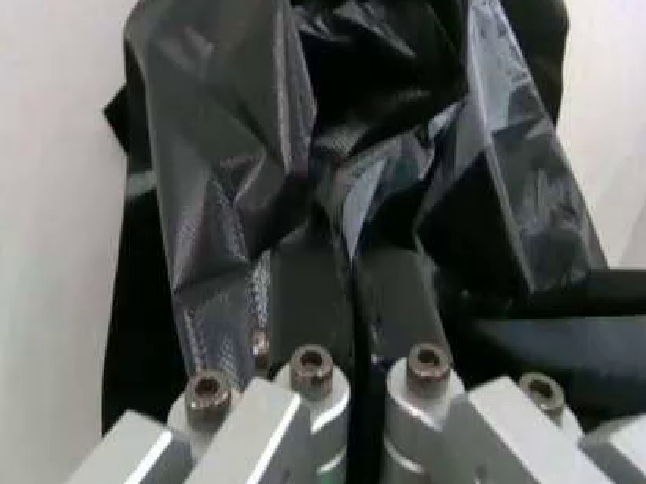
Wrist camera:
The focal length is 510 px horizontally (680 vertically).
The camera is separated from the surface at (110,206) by 28.7 cm.
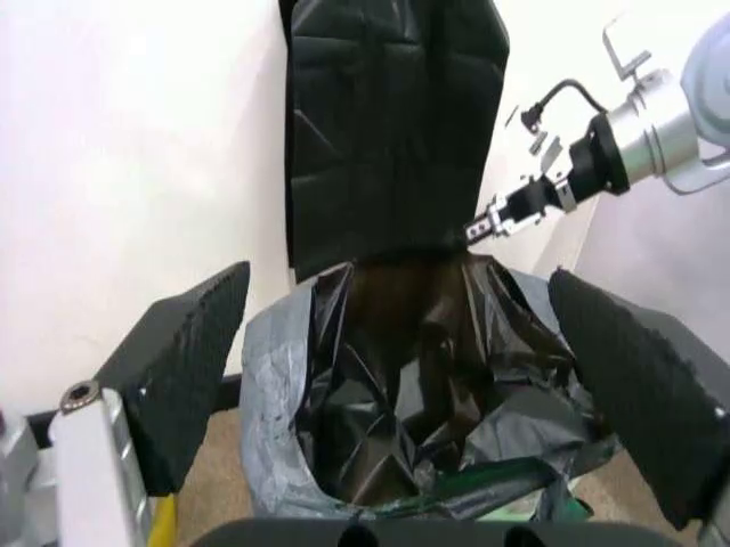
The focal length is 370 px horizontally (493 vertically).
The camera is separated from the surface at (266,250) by 53.6 cm.
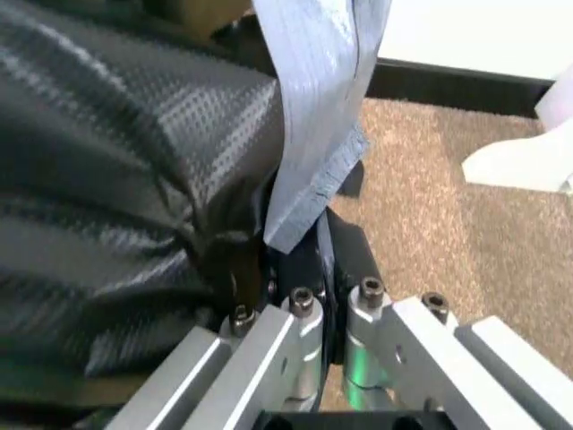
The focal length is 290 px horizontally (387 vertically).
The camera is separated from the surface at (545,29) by 38.2 cm.
